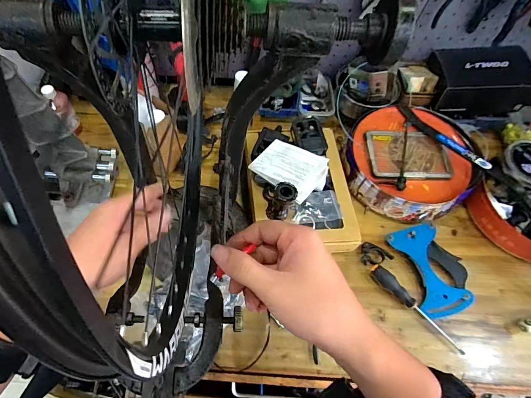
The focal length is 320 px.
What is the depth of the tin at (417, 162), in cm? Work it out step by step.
Edges: (347, 174), (480, 174)
Actual size parallel to the image plane: about 32.3 cm
Size in the image = 480 - 347 = 133 px
Distance = focal length * actual size / size in the image = 320 * 32.3 / 133 = 77.7 cm
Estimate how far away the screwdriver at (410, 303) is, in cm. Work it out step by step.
Edges: (370, 270), (464, 352)
Actual size parallel to the image plane: about 25.8 cm
Size in the image = sqrt((464 - 370)^2 + (352 - 270)^2) = 125 px
Distance = focal length * actual size / size in the image = 320 * 25.8 / 125 = 66.0 cm
